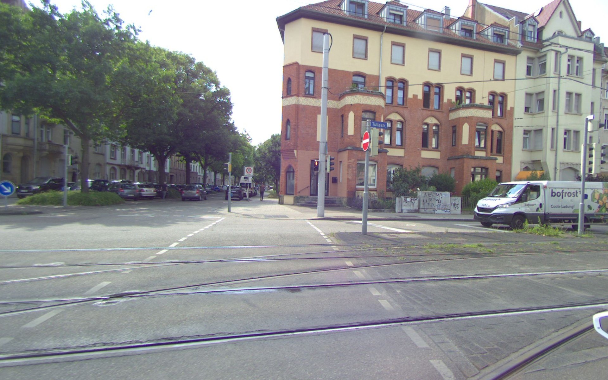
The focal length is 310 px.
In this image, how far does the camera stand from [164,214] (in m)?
14.2

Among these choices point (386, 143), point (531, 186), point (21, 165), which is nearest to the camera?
point (531, 186)

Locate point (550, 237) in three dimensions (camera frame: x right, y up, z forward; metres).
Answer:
(7.72, -1.39, 9.84)

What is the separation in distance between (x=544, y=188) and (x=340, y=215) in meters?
9.42

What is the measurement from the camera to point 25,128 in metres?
32.2

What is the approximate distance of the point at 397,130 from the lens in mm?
27460

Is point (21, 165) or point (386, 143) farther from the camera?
point (21, 165)

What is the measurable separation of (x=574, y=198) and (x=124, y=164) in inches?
2275

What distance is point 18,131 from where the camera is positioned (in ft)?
102

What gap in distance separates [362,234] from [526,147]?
97.7 feet

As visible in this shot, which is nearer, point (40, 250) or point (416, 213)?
point (40, 250)

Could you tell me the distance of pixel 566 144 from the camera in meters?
30.0

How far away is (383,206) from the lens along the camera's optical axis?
2080 cm

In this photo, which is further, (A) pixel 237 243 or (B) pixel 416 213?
(B) pixel 416 213

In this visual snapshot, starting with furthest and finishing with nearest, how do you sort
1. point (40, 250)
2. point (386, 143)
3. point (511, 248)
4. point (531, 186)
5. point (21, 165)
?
point (21, 165) > point (386, 143) > point (531, 186) > point (511, 248) > point (40, 250)

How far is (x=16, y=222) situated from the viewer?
33.7 feet

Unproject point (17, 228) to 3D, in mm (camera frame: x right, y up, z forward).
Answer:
(-8013, -973, 8640)

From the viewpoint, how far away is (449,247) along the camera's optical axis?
7.88 meters

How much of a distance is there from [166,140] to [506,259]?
99.8 ft

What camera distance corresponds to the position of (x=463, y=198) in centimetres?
2504

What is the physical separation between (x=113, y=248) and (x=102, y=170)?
49081mm

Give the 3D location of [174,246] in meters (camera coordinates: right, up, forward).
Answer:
(-3.06, -1.20, 7.20)

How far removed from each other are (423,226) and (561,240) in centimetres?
452
